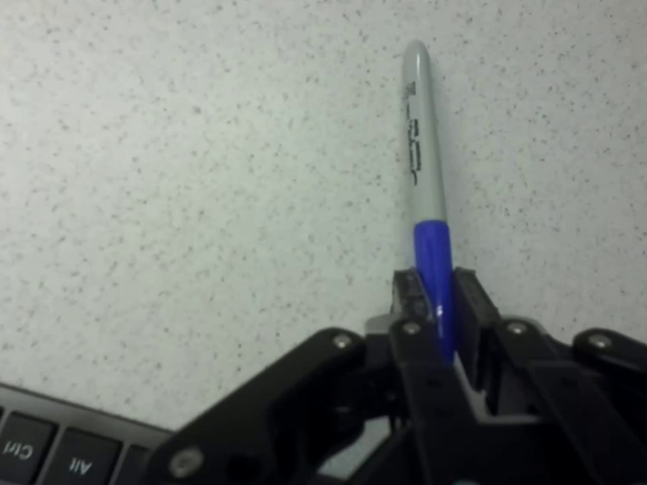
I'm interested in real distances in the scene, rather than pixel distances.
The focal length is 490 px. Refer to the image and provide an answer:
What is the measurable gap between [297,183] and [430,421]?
0.130 m

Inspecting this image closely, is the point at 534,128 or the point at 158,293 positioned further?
the point at 534,128

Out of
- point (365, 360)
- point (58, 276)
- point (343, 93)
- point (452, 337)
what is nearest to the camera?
point (365, 360)

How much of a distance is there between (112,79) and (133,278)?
7.8 centimetres

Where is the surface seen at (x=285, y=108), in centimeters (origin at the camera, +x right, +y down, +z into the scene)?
(-1.5, -5.5, 20.3)

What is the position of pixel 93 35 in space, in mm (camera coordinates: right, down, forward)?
(-90, -81, 197)

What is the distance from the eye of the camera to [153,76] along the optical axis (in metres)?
0.198

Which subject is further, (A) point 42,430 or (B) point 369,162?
(B) point 369,162

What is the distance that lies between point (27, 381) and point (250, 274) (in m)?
0.086

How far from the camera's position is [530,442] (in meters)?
0.089

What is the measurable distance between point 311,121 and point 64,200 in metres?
0.099

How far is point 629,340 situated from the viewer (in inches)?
4.63

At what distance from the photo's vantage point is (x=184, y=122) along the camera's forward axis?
19.7cm

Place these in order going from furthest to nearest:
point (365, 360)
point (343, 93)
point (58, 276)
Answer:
1. point (343, 93)
2. point (58, 276)
3. point (365, 360)

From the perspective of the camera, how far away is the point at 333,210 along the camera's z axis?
201 mm

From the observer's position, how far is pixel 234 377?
0.621 ft

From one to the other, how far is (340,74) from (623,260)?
14.9cm

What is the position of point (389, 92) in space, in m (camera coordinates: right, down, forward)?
(0.028, -0.064, 0.210)

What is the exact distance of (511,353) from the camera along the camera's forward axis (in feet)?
0.370

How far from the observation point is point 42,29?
0.638 feet

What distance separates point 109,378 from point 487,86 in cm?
19.4

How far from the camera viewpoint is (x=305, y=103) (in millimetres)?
205

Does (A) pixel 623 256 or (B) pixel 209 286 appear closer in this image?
(B) pixel 209 286
